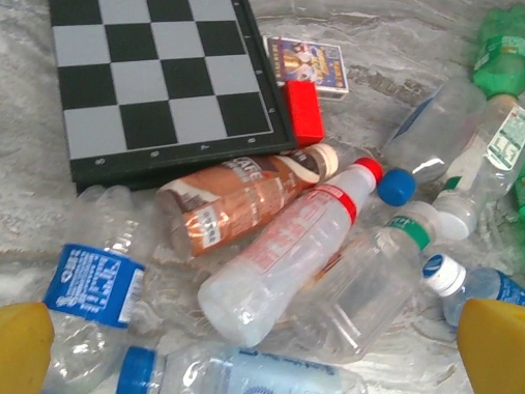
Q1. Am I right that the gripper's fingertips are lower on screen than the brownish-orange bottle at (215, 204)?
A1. Yes.

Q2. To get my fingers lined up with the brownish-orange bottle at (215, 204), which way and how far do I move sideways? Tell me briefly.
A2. 25 millimeters to the left.

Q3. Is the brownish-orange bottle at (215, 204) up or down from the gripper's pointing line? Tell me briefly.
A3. It's down in the gripper's frame.

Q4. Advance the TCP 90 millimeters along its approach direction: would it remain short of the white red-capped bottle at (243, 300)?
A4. yes

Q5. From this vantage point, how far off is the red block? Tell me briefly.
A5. 383 millimeters from the camera.

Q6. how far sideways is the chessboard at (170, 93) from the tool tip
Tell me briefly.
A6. 67 millimeters to the left, more or less.

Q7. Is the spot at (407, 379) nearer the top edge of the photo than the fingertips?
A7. No.

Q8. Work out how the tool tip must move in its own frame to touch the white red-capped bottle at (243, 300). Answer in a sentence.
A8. It's 5 millimeters to the left, 117 millimeters down and 133 millimeters forward.

